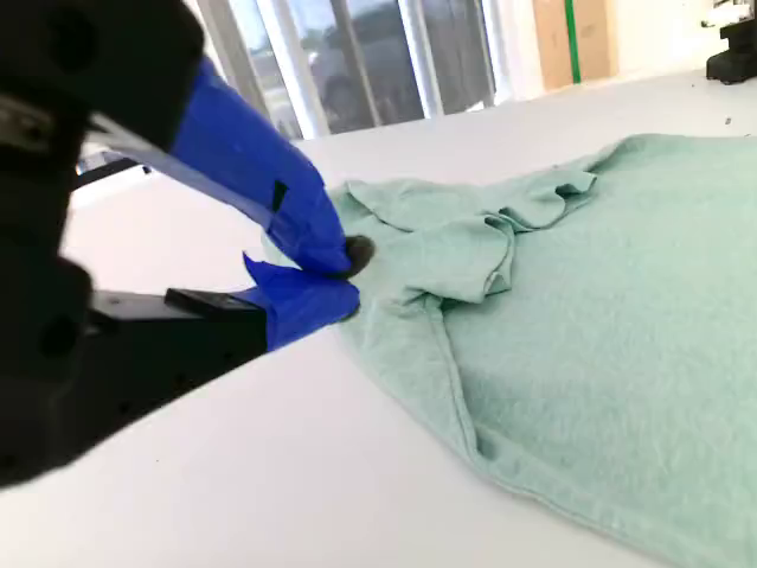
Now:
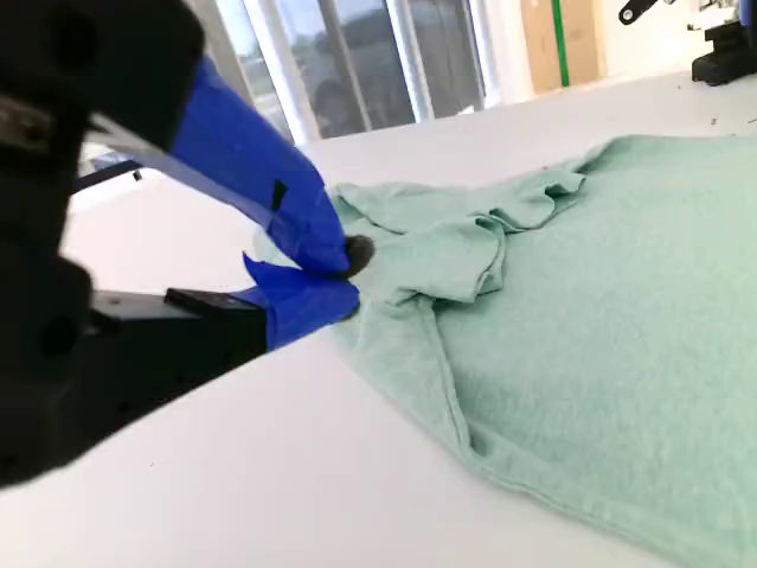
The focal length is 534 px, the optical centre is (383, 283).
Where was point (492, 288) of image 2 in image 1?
[500, 289]
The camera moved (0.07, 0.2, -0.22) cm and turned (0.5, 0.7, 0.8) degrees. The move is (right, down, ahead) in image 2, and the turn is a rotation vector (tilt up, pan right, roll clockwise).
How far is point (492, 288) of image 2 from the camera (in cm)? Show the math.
Match in image 1: (500, 289)
Lens distortion: small
Corrected for the turn = (500, 289) rotated by (-0.5, -0.7, -0.8) degrees = (493, 292)
Shift in y = 292 - 288 = 4 px, too small to triangulate
Estimated depth ≈ 28.9 cm
